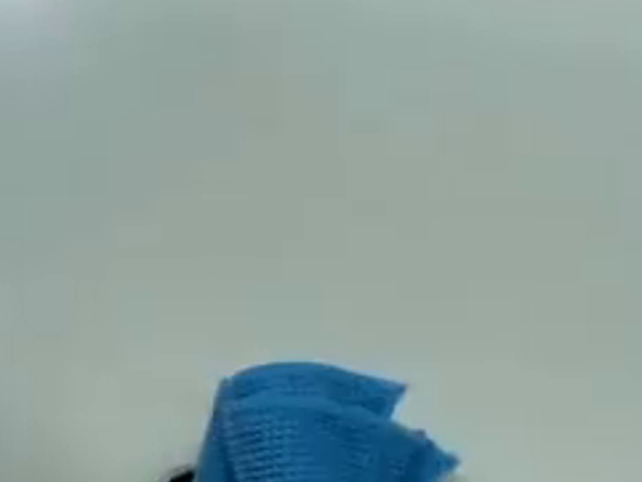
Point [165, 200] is 0.000 m above the table.
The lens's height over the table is 0.145 m.
